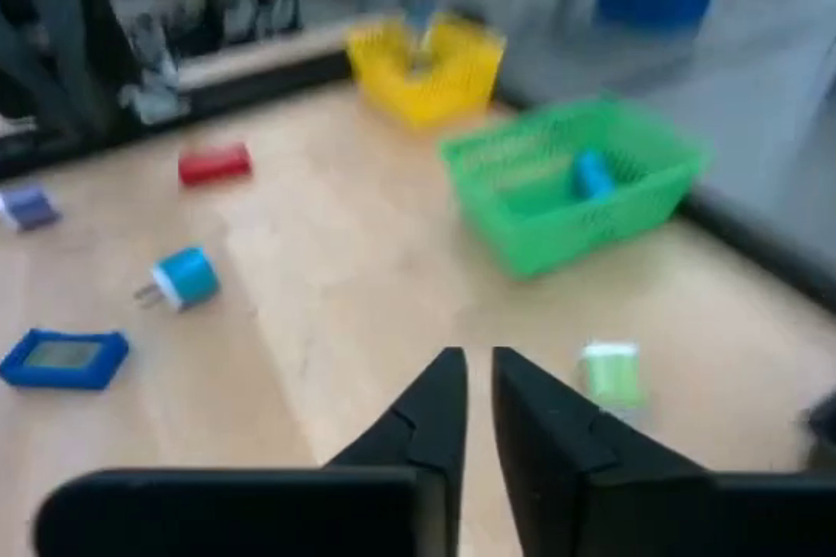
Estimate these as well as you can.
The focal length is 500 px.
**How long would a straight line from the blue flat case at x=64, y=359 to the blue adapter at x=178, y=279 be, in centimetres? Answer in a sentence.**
The direct distance between the blue flat case and the blue adapter works out to 7.9cm.

